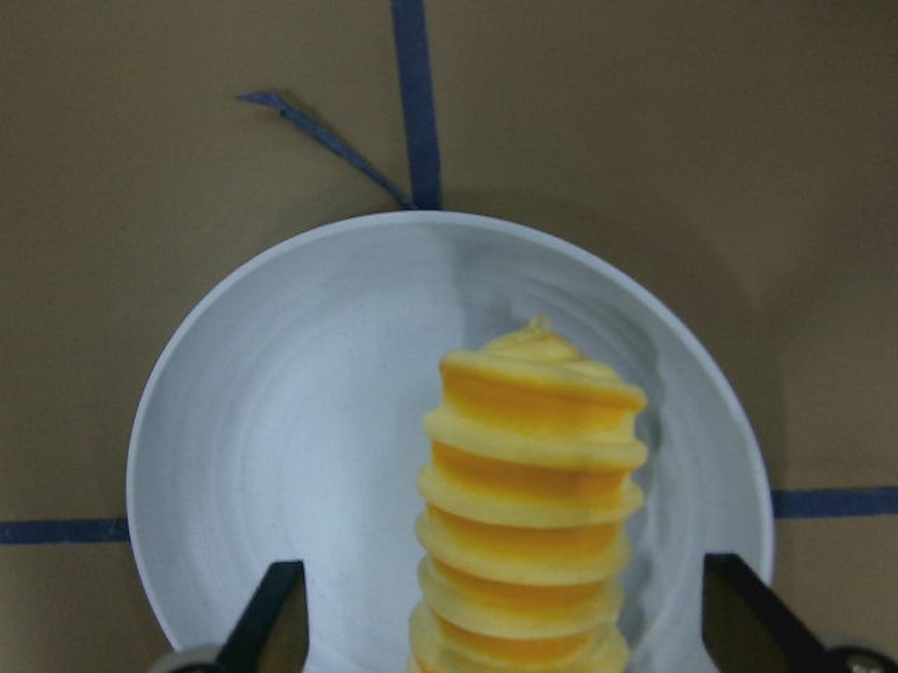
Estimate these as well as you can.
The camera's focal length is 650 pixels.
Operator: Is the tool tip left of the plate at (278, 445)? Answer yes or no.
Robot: No.
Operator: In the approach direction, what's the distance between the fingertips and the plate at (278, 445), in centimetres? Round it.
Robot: 7 centimetres.
